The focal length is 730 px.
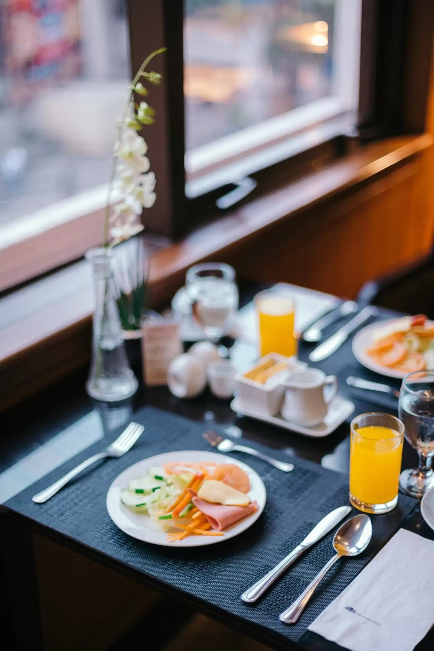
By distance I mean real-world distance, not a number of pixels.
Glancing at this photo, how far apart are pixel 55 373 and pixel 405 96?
2.44m

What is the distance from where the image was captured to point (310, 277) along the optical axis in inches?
103

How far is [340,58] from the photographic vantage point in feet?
10.3

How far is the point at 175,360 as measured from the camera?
1.43 m

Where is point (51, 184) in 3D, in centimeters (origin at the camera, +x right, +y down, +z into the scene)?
(-47, -40, 208)

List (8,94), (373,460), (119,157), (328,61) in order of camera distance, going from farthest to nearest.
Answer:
1. (328,61)
2. (8,94)
3. (119,157)
4. (373,460)

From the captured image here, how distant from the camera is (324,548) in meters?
1.03

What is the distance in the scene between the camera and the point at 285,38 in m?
2.79

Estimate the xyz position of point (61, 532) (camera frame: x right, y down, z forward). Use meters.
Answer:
(-0.23, 0.30, 1.06)

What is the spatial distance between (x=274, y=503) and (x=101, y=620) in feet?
2.65

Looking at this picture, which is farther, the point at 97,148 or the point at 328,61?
the point at 328,61

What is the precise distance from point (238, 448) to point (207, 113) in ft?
5.14

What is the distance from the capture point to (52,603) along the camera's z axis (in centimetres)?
150

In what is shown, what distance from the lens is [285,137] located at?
2.81 meters

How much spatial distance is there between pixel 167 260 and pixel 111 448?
0.74 m

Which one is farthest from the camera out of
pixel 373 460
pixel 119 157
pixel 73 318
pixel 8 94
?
pixel 8 94

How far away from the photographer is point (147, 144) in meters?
1.97

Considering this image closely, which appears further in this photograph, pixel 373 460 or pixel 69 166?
pixel 69 166

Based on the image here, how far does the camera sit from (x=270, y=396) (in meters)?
1.33

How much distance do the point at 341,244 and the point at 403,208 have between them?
69 cm

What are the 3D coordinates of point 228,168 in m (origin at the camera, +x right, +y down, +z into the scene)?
(0.04, -0.53, 2.47)

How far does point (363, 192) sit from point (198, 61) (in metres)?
0.85

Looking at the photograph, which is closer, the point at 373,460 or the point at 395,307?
the point at 373,460
